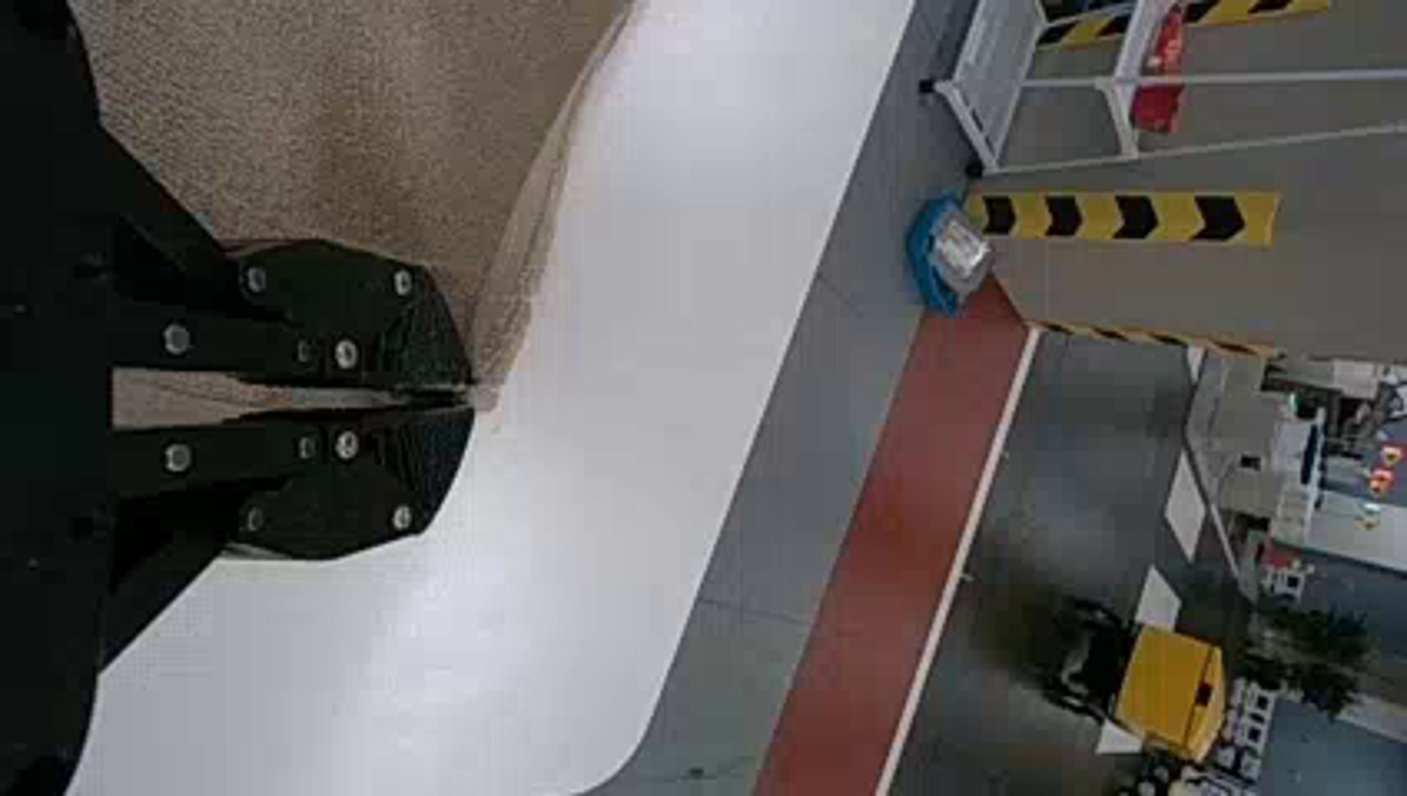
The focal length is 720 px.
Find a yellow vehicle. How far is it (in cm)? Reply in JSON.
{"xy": [1136, 674], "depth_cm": 373.5}
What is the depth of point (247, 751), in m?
0.243
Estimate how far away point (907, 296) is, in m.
2.109
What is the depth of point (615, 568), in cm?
35.2
